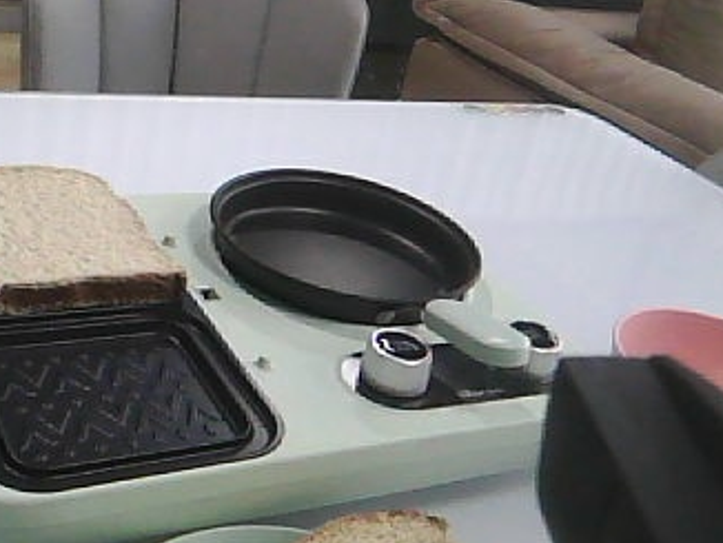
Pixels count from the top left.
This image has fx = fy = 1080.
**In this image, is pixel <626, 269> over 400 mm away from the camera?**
Yes

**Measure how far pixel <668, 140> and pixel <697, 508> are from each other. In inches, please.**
~66 in

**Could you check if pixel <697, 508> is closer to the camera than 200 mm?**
Yes

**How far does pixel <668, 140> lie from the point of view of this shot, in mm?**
It's about 1684 mm away.

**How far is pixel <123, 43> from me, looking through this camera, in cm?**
143 cm.

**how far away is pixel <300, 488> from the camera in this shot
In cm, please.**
Maybe 50 cm.

